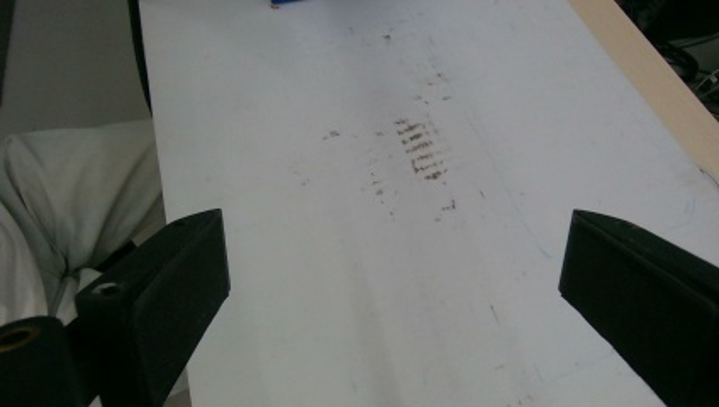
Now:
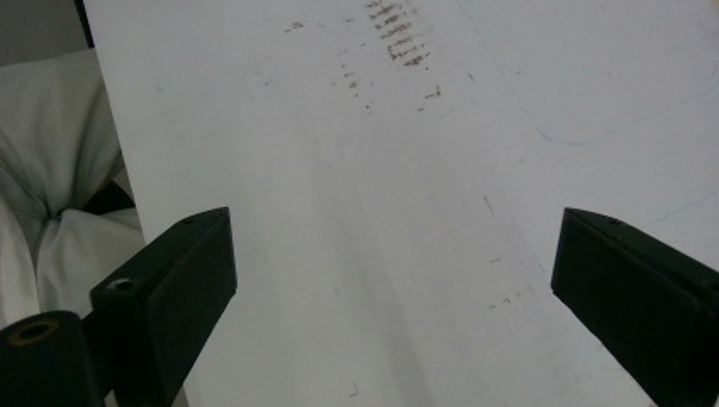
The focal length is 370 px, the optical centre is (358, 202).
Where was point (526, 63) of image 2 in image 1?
[529, 186]
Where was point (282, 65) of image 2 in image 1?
[318, 168]
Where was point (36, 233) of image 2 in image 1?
[55, 289]
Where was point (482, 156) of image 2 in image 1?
[490, 267]
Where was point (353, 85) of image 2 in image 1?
[380, 192]
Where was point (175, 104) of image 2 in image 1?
[221, 194]
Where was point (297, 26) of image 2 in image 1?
[334, 134]
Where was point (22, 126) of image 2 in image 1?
[64, 187]
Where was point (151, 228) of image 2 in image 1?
hidden
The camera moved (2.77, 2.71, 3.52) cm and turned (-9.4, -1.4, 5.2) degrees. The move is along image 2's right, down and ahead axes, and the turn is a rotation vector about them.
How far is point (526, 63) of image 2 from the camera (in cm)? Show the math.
Match in image 1: (529, 186)
Lens distortion: small
Corrected for the turn = (529, 186) rotated by (9.4, 1.4, -5.2) degrees = (539, 107)
Parallax in y = 107 - 63 = 44 px
Pixels from centre = 107 - 202 = -95 px
Depth = (focal length * move down - pixels from centre * move ahead) / parallax = (370 * 2.71 - (-95) * 3.52) / 44 = (1002.7 - (-334.4)) / 44 = 1337.1 / 44 = 30.4 cm
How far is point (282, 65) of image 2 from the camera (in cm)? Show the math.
Match in image 1: (318, 168)
Lens distortion: small
Corrected for the turn = (318, 168) rotated by (9.4, 1.4, -5.2) degrees = (320, 109)
Parallax in y = 109 - 65 = 44 px
Pixels from centre = 109 - 202 = -93 px
Depth = (focal length * move down - pixels from centre * move ahead) / parallax = (370 * 2.71 - (-93) * 3.52) / 44 = (1002.7 - (-327.36)) / 44 = 1330.06 / 44 = 30.2 cm
